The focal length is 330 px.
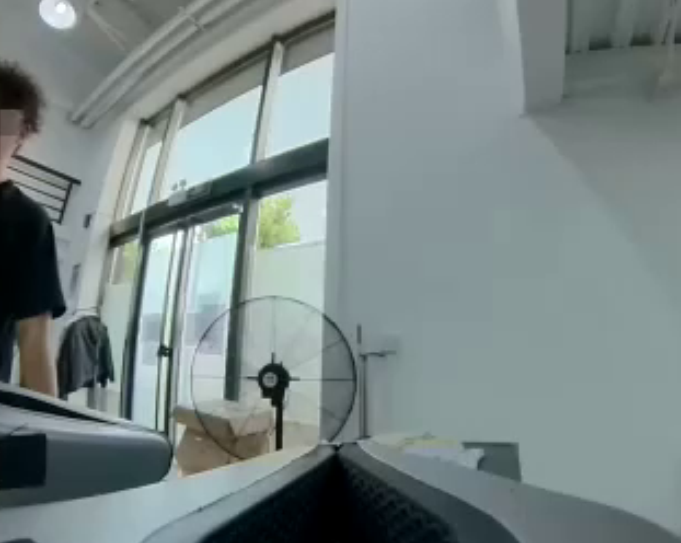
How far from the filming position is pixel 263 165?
8.169ft

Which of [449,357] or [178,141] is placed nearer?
[449,357]

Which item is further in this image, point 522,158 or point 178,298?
point 178,298

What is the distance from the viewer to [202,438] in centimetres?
166.2

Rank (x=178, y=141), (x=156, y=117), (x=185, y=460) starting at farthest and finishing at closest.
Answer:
(x=156, y=117) → (x=178, y=141) → (x=185, y=460)

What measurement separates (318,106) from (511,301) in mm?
2065

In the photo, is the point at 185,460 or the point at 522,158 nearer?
the point at 522,158

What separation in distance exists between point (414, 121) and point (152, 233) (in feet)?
8.928

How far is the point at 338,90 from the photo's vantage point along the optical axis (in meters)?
2.039

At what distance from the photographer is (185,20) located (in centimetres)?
277.2

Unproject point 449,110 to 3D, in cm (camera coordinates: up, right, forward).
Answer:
(87.3, 58.7, 164.6)

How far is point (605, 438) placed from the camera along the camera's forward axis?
1.009 metres

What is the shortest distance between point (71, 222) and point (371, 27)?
13.964 ft

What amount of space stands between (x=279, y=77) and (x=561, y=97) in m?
2.410

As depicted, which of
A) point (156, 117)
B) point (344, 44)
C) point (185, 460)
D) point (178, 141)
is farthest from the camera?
point (156, 117)

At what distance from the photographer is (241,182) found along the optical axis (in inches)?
100.47

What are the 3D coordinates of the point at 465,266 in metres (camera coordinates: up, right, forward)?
(0.026, 0.562, 1.439)

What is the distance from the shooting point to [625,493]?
0.909 metres

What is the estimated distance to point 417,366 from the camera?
1.431 metres

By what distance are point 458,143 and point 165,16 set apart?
3.712 meters

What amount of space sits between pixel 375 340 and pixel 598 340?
97.3cm

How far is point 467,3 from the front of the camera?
1758mm

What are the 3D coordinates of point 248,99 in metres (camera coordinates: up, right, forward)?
(1.669, -0.895, 2.976)
